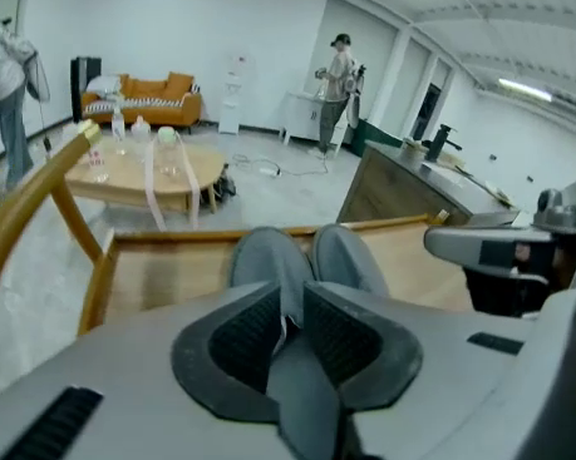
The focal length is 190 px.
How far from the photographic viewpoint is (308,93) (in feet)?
8.199

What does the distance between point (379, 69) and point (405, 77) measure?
673 millimetres

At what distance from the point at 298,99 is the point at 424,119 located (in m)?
3.314

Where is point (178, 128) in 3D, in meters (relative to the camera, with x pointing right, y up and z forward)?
(-1.582, 1.391, 2.235)

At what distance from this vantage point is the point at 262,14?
5.166 feet

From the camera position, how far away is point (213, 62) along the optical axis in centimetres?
195.2

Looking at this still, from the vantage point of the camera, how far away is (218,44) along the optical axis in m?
1.786

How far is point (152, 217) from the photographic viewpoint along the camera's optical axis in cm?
108.2

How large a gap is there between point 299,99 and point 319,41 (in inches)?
44.47

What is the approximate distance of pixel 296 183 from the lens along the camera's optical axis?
182.3 centimetres

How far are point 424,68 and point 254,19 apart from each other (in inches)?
135.34

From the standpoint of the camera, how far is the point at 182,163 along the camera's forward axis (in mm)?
687

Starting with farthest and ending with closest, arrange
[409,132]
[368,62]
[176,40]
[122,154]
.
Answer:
1. [409,132]
2. [368,62]
3. [176,40]
4. [122,154]

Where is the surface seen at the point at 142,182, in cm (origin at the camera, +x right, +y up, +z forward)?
(-58.1, 16.6, 63.4)

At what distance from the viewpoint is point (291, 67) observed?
219.5 centimetres

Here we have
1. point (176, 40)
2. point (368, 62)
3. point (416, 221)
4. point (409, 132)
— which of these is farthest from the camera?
point (409, 132)

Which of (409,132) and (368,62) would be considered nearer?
(368,62)

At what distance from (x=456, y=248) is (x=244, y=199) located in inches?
55.87

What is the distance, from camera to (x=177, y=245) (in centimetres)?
23.6

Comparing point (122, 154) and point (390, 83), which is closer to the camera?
point (122, 154)

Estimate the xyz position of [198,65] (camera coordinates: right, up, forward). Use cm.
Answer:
(-131.8, 229.6, 194.2)

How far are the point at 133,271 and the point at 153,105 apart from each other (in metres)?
2.739

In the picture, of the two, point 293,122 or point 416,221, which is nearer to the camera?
point 416,221
